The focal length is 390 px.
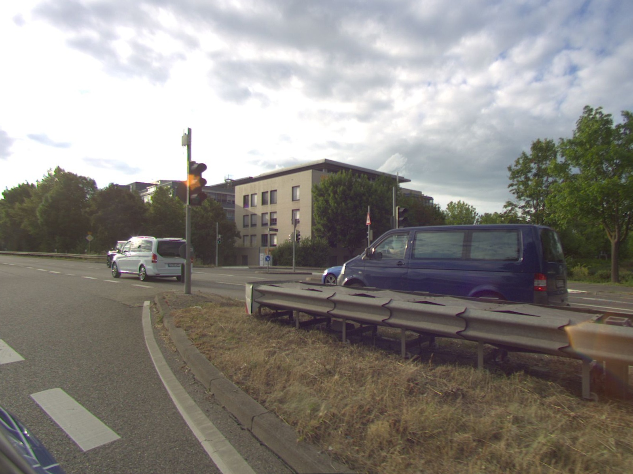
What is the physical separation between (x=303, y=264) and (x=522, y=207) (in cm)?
2367

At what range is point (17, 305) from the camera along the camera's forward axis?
10.0 m

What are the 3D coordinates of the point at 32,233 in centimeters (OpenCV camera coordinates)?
(-4461, -54, 6390)

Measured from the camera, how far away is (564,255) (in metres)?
6.01

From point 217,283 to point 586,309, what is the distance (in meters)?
15.4

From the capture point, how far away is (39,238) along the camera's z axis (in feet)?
220

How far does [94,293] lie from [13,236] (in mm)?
80233

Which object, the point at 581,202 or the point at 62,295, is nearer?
the point at 62,295

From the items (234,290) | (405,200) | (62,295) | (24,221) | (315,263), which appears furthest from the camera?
(24,221)

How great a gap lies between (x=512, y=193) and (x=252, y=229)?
137 ft

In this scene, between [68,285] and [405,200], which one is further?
[405,200]

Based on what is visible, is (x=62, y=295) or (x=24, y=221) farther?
(x=24, y=221)

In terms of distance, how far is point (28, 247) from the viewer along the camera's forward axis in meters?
77.0

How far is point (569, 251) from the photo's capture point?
6044mm

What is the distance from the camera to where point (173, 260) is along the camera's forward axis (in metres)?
16.3

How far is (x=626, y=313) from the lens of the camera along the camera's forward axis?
4045mm

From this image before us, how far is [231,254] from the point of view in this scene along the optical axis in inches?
2346

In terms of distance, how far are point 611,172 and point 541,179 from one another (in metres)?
15.8

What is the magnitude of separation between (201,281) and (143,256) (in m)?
3.55

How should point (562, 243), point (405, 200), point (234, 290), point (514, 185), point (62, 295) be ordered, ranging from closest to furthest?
point (562, 243)
point (62, 295)
point (234, 290)
point (514, 185)
point (405, 200)

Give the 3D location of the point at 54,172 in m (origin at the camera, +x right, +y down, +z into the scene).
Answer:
(-42.51, -10.24, 65.90)

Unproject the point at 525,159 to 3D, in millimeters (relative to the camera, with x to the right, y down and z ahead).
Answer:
(20004, -7178, 36959)

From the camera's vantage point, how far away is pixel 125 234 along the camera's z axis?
45.6 meters
